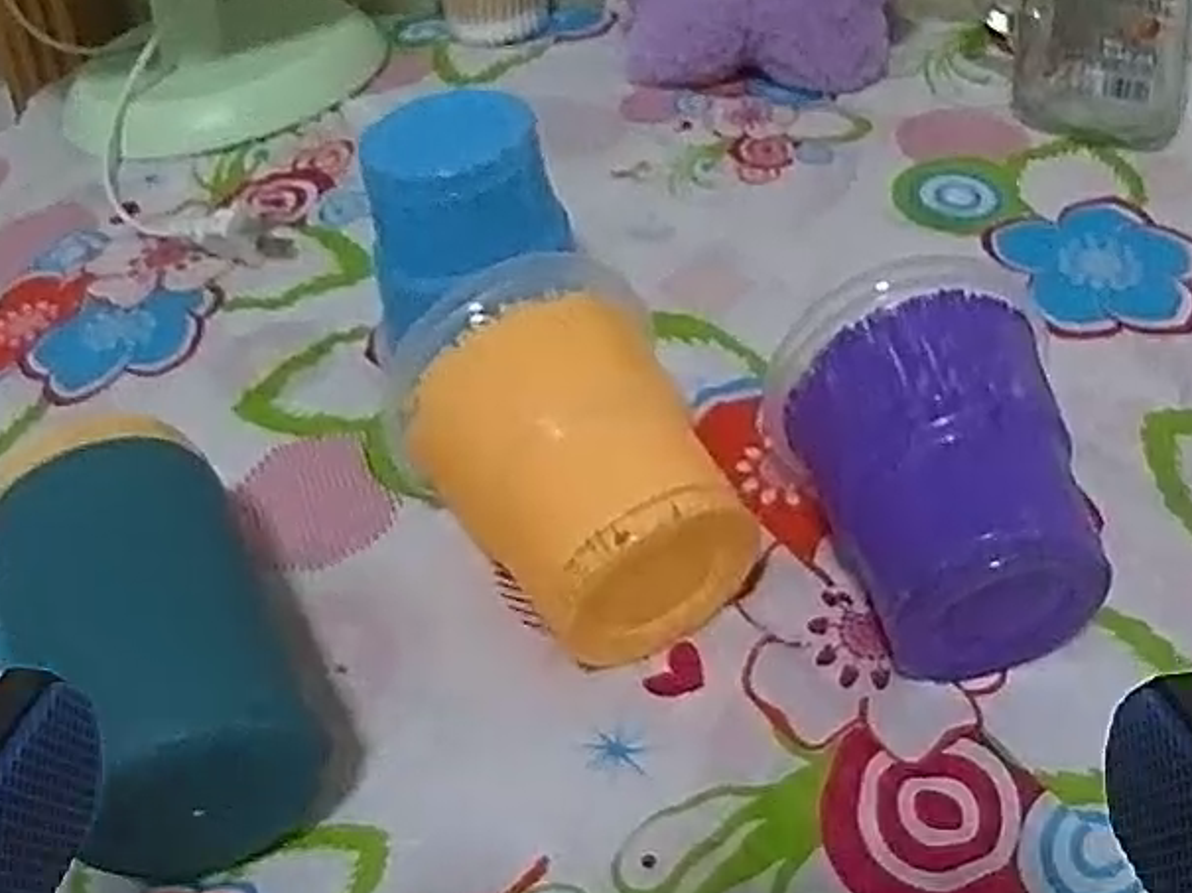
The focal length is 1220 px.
Hey, how wide's the orange cup @ (538, 414)?
6.0 centimeters
Does the purple cup @ (911, 405) have a width larger than 10 centimeters? Write 1 for yes and 0 for no.
0
hey which is further back, the purple cup @ (911, 405) or the blue cup @ (452, 174)
The blue cup
Need the orange cup @ (538, 414)'s length.
9.9 centimeters
What is the maximum extent of the purple cup @ (911, 405)?
10.1 centimeters
Please determine how far apart the purple cup @ (911, 405) and the orange cup @ (538, 414) are.
8.5 centimeters
